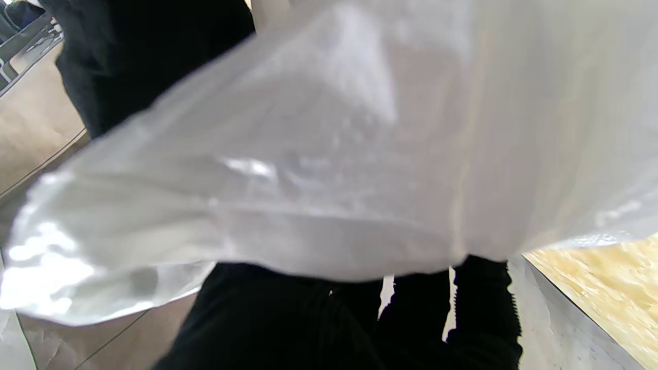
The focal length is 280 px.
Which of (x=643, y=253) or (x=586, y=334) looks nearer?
(x=643, y=253)

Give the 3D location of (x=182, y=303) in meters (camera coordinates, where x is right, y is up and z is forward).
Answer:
(-0.271, -0.216, 0.528)

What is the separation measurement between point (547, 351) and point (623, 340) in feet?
0.373

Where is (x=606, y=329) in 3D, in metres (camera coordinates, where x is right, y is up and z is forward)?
(0.442, -0.221, 0.434)

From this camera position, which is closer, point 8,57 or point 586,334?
point 586,334

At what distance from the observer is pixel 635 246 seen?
0.901ft

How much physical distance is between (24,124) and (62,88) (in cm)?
14.2

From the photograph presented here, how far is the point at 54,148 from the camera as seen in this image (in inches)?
27.55

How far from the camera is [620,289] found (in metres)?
0.339

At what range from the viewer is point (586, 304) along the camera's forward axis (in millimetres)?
434

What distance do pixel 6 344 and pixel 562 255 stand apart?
95.4 cm

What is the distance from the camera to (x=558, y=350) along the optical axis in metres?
0.495

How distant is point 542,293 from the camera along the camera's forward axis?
0.522 metres

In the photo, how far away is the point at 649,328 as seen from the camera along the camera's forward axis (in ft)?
1.136

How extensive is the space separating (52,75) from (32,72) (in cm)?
5.7

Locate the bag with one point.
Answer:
(329, 154)

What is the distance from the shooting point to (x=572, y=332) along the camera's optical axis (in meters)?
0.501
